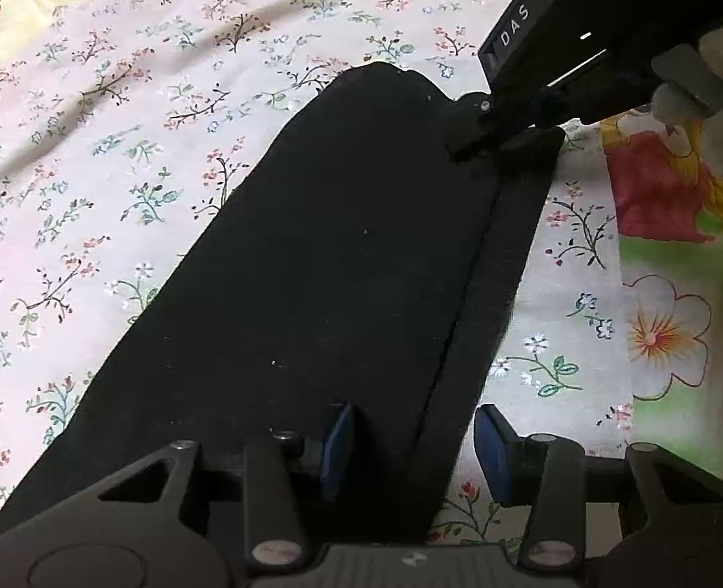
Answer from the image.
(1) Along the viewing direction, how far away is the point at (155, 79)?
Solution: 13.1 inches.
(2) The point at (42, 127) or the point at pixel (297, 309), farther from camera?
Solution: The point at (42, 127).
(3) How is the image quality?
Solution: Bright but slightly soft and grainy
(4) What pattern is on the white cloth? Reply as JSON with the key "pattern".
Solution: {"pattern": "floral"}
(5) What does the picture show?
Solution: A gripper with blue-padded fingers is over a piece of black fabric on a floral cloth, with another black gripper touching the fabric's far end.
